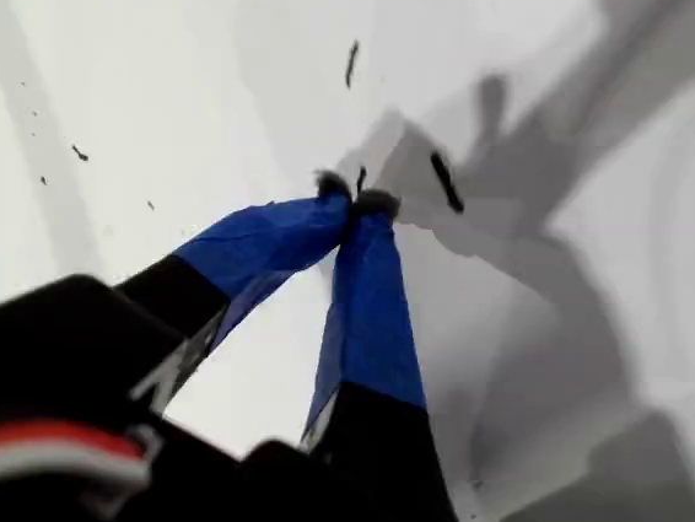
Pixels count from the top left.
Q1. What distance separates the spot at (497, 188) from the camera (inches)?
A1. 5.7 inches

Q2. camera distance: the spot at (372, 111) less than the spot at (642, 165)? True or false?
A2. False

Q3. Is the gap between the camera and the spot at (651, 161) smaller than 9.8 inches? True or false?
A3. True

Q4. Work out how far the spot at (127, 125) is from the camera's viewpoint. [inches]
A4. 8.5 inches

Q5. I'd like the distance from the camera to the spot at (609, 163). [inches]
A5. 5.2 inches

Q6. How far is the spot at (609, 163) away from the spot at (497, 188) (inches)?
A6. 1.0 inches

